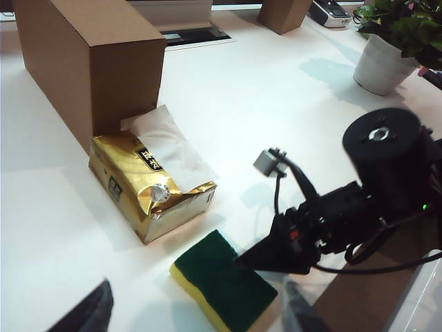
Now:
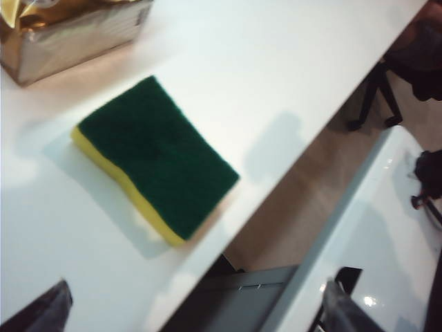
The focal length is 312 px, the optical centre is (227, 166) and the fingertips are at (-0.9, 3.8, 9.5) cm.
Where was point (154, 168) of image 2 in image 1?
[217, 287]
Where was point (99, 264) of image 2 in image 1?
out of view
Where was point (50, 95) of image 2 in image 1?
[159, 247]
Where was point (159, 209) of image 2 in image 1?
[221, 314]
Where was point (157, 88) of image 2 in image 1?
[218, 236]
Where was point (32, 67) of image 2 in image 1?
[152, 233]
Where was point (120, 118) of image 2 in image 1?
[197, 256]
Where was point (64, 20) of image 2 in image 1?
[171, 207]
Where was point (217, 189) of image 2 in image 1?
[261, 301]
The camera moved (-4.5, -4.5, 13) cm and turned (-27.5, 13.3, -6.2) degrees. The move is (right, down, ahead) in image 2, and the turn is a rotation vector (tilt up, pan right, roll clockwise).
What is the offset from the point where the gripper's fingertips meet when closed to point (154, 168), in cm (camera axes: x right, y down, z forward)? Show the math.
Match in image 1: (217, 287)
Lens distortion: small
With the camera's turn undone = (217, 287) rotated by (27.5, -13.3, 6.2) degrees = (140, 127)
Disparity in y = 127 - 168 = -41 px
Pixels from centre = 127 - 166 = -39 px
Depth = (focal length · move down - pixels from centre · move ahead) / disparity = (312 · (-4.5) - (-39) · 13) / (-41) = (-1404 - (-507)) / (-41) = -897 / (-41) = 21.9 cm
Right of the camera = (x - centre x) · depth / focal length = (154 - 227) · 21.9 / 312 = -5.1 cm
Down from the camera = (y - centre y) · depth / focal length = (168 - 166) · 21.9 / 312 = 0.1 cm
From the fingertips = (right, down, depth) - fingertips = (-5.1, 0.1, 21.9) - (-0.9, 3.8, 9.5) = (-4.2, -3.7, 12.4) cm
Is that point where the fingertips would close? no
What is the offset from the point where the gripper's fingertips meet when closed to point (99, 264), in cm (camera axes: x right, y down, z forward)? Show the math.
Match in image 1: out of view, so can't triangulate
Depth ≈ 20.3 cm
Right of the camera = (x - centre x) · depth / focal length = (99 - 227) · 20.3 / 312 = -8.3 cm
Down from the camera = (y - centre y) · depth / focal length = (264 - 166) · 20.3 / 312 = 6.4 cm
From the fingertips = (right, down, depth) - fingertips = (-8.3, 6.4, 20.3) - (-0.9, 3.8, 9.5) = (-7.4, 2.6, 10.8) cm
Is that point where the fingertips would close? no
